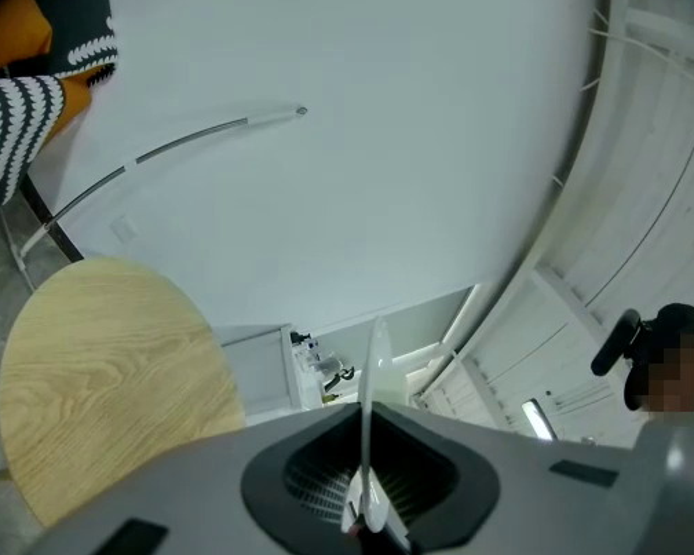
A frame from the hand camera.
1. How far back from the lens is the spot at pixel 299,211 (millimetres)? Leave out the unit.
782
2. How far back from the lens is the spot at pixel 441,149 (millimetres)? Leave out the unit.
742
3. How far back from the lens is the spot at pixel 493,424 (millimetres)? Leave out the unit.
1928
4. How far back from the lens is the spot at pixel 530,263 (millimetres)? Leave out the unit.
1306
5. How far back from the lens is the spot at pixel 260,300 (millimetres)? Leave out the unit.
1019
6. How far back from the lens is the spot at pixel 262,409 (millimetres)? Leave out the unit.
874
